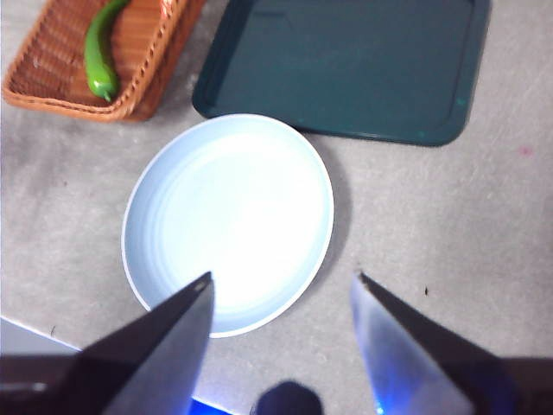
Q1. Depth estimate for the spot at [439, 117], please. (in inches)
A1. 12.8 in

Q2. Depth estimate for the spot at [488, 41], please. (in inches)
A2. 13.2 in

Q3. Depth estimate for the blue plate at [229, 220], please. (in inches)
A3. 14.2 in

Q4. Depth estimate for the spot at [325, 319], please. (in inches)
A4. 12.1 in

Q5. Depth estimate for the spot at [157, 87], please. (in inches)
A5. 15.9 in

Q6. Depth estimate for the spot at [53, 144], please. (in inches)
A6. 18.2 in

